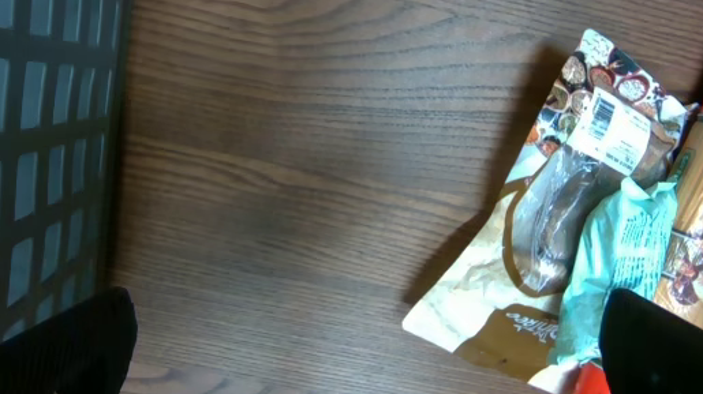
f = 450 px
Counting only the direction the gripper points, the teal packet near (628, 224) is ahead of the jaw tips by 14.7 centimeters.
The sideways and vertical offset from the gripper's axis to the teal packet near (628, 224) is 15.8 centimeters to the right and 7.9 centimeters down.
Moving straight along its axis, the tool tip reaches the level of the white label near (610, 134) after 17.7 centimeters.
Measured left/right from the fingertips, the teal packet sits 15.8 centimeters to the right.
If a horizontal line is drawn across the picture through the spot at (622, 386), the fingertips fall above it.
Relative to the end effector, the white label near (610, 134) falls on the right.
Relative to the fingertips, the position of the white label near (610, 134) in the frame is higher.
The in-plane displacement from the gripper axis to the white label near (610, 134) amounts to 15.1 centimeters to the right and 3.3 centimeters down.
